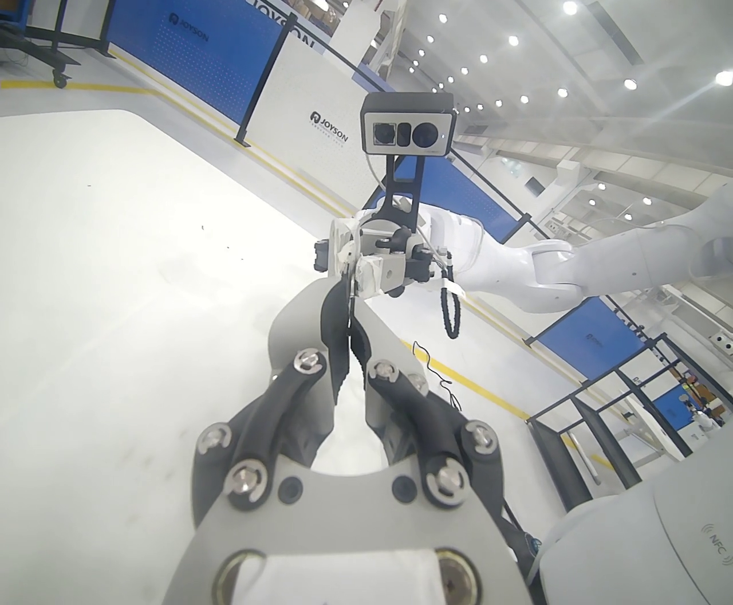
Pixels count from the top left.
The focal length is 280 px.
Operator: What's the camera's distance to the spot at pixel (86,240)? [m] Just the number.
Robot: 0.263
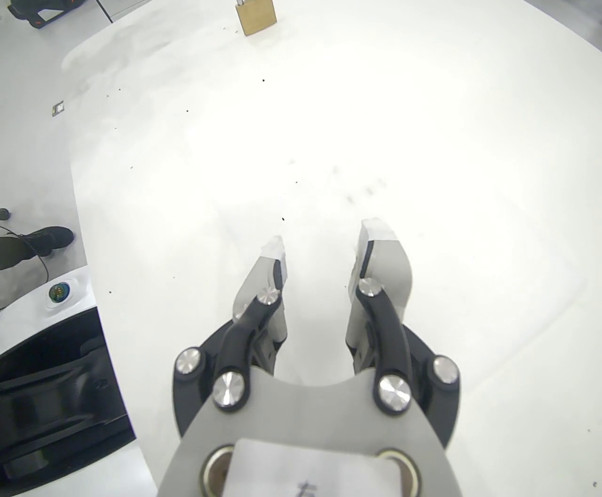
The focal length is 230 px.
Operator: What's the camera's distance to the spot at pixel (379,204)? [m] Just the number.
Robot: 0.182
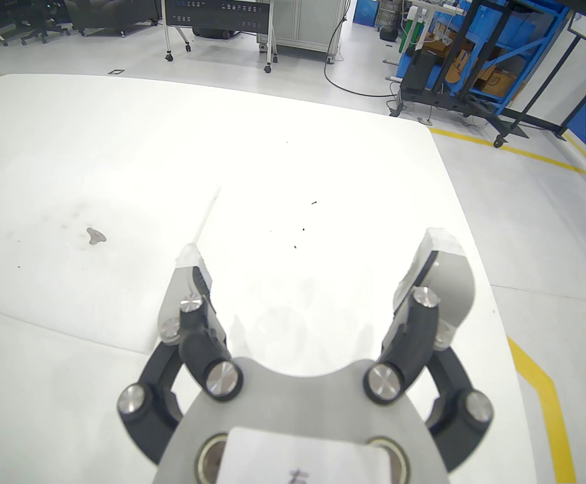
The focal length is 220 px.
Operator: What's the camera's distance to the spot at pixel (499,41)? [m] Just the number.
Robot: 1.796
